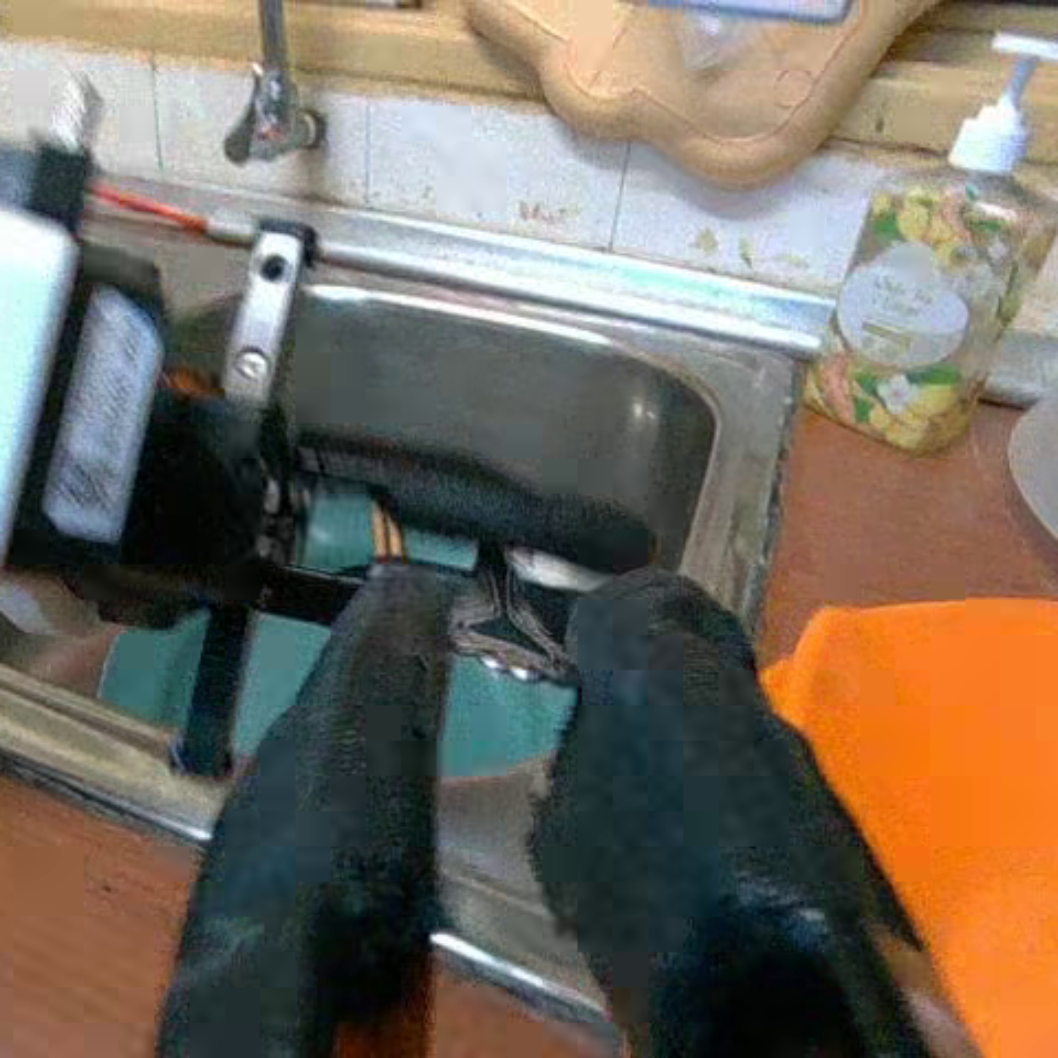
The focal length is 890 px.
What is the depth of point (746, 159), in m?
0.528
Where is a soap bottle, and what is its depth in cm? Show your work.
Location: (957, 236)
Edges: (873, 195), (1037, 272)
Apparent size = √((1037 - 873)² + (272 - 195)²) = 181 px
Physical size ≈ 8.2 cm
Depth = focal length · physical size / apparent size = 890 · 8.2 / 181 = 40.3 cm
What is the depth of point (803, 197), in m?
0.540
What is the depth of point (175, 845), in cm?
23.5
